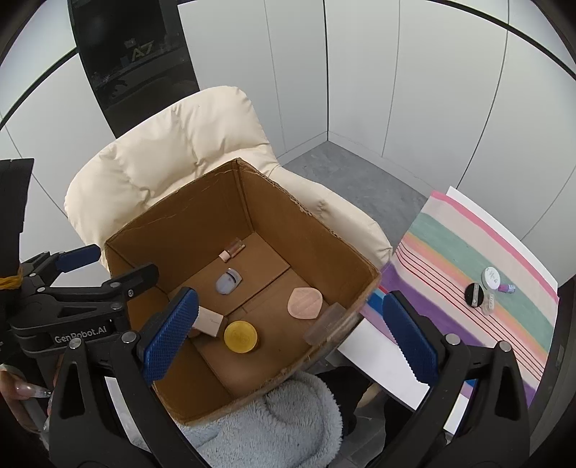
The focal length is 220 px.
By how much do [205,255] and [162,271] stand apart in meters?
0.10

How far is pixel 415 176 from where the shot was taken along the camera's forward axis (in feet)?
3.52

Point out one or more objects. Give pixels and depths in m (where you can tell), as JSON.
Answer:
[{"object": "light blue fleece", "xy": [266, 424]}, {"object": "cream padded chair", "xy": [179, 151], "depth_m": 0.438}, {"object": "open cardboard box", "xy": [172, 223], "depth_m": 0.347}, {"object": "yellow round tin", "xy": [241, 336], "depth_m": 0.337}, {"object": "striped cloth", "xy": [478, 266]}, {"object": "clear block", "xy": [323, 323]}]

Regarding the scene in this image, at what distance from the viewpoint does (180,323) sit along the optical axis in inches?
3.48

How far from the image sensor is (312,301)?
40.9 cm

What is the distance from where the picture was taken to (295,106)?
3.604 ft

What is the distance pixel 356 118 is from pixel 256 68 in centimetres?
66.2

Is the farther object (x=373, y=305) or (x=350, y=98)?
(x=350, y=98)

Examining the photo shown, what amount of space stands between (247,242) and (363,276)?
312 mm

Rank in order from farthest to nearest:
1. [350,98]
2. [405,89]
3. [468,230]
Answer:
[350,98] > [405,89] > [468,230]

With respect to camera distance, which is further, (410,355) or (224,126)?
(224,126)

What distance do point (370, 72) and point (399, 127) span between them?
335 mm

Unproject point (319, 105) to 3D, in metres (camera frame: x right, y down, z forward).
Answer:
(0.213, -0.815, 1.193)

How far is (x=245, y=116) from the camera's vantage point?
0.48 metres

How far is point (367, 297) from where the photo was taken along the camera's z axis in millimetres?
215

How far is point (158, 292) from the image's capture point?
405mm

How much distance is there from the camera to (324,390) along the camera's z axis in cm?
26.8

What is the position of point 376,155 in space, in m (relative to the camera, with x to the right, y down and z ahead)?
(0.568, -0.498, 1.220)
